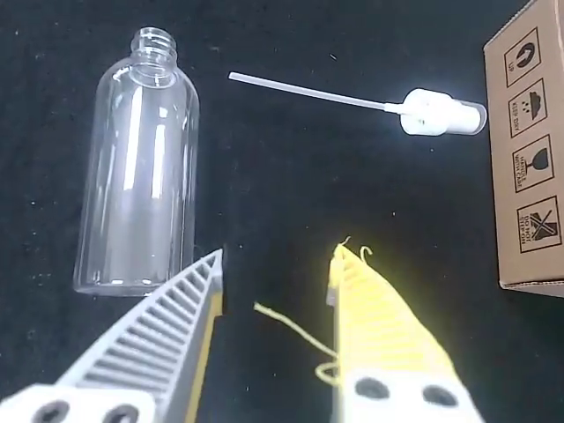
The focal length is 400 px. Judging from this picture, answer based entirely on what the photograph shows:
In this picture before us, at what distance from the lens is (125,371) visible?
82mm

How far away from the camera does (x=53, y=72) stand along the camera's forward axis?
0.192 meters

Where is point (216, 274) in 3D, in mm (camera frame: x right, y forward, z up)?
(-16, 119, -21)

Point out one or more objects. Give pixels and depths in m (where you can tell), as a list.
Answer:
- box [529,150]: 0.207 m
- uncapped clear bottle [137,176]

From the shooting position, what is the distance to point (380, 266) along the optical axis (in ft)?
0.651

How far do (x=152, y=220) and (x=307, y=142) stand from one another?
0.295ft

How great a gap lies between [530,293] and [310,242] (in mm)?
121

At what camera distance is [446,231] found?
212 mm

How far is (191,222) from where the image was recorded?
183 mm

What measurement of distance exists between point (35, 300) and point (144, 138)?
79 millimetres

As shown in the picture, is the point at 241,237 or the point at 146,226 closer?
the point at 146,226

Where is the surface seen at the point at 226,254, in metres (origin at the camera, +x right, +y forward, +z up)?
(-0.021, 0.184, -0.023)

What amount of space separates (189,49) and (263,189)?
8.5 centimetres

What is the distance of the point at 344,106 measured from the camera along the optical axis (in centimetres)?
22.1

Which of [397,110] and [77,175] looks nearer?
[77,175]

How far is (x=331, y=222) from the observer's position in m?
0.200

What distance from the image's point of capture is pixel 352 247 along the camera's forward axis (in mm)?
198

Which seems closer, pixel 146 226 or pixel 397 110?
pixel 146 226
